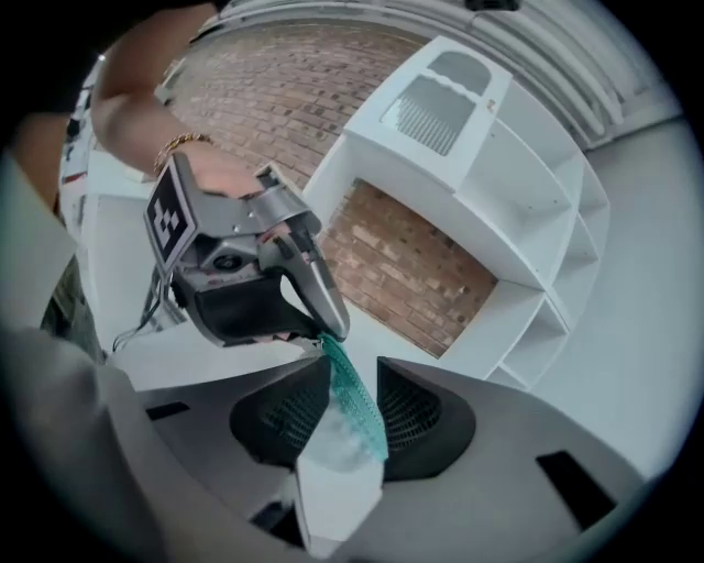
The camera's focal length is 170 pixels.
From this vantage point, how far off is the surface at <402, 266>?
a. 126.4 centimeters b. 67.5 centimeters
b
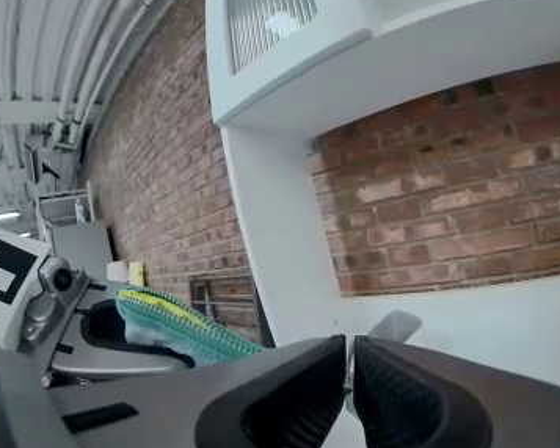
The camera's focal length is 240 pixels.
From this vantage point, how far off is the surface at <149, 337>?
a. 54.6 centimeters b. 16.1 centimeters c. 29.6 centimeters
b
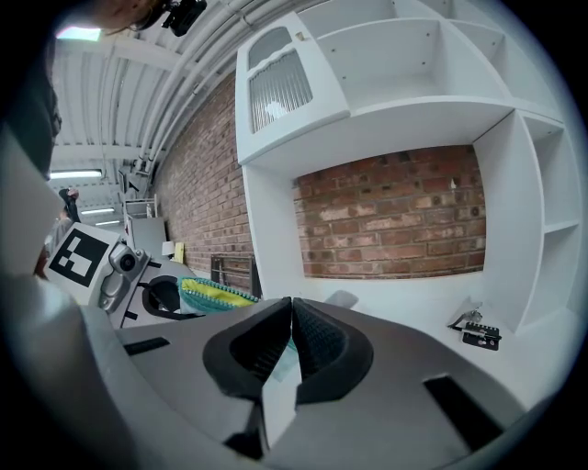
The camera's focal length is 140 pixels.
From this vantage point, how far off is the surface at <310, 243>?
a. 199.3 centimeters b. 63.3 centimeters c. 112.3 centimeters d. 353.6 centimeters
b
